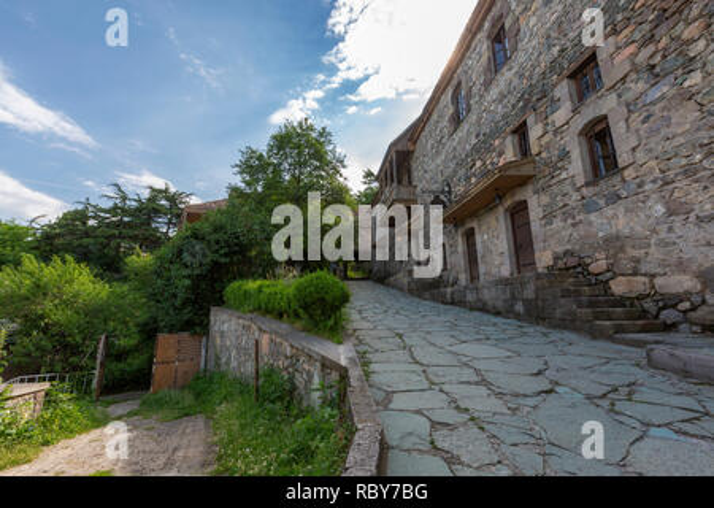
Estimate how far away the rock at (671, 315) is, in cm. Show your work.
Endpoints: (659, 318), (683, 314)
Real size ≈ 35.3 cm
Size in pixels = sqrt((683 - 659)^2 + (318 - 314)^2) = 24 px
Focal length ≈ 290 px
Depth = focal length * real size / size in pixels = 290 * 35.3 / 24 = 426.5 cm
